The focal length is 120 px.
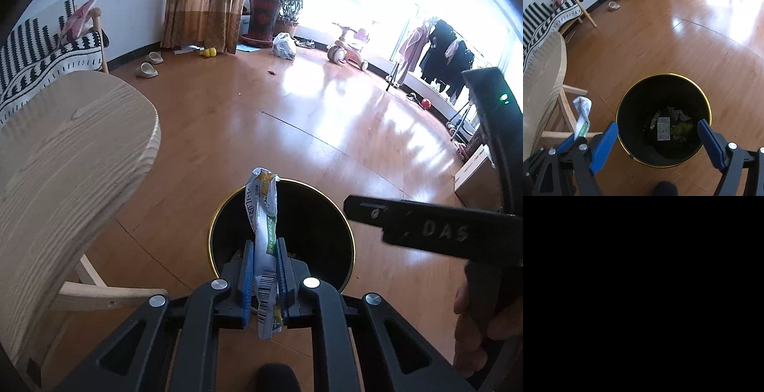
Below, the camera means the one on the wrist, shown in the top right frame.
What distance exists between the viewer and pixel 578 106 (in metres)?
0.146

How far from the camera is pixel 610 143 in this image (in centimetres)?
9.8

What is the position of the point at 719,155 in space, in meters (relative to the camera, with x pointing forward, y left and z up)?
(0.062, -0.049, -0.040)

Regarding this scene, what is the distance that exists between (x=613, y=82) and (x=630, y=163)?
0.455 metres

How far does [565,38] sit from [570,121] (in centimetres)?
163.6

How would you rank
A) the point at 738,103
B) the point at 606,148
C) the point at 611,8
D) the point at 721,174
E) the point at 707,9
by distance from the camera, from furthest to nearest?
the point at 611,8, the point at 707,9, the point at 738,103, the point at 721,174, the point at 606,148

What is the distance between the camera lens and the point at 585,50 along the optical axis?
0.965 metres

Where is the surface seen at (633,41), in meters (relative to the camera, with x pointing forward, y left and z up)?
(0.768, 0.075, 0.387)

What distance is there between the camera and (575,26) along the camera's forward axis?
55.11 inches

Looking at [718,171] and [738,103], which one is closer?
[718,171]

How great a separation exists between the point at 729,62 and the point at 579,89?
35.40 inches

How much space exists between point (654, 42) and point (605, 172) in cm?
81.5

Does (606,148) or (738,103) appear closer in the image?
(606,148)

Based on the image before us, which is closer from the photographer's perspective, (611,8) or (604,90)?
(604,90)

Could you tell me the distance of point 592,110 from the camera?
2.257 ft

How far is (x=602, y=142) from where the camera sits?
86mm

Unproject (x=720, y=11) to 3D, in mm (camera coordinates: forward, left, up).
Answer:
(631, -604, 704)

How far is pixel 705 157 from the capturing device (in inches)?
15.97

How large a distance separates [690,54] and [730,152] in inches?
24.77

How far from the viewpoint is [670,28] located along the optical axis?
2.317 feet

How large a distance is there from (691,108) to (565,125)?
0.533 meters

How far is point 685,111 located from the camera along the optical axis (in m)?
0.435

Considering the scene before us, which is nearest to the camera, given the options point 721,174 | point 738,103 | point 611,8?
point 721,174
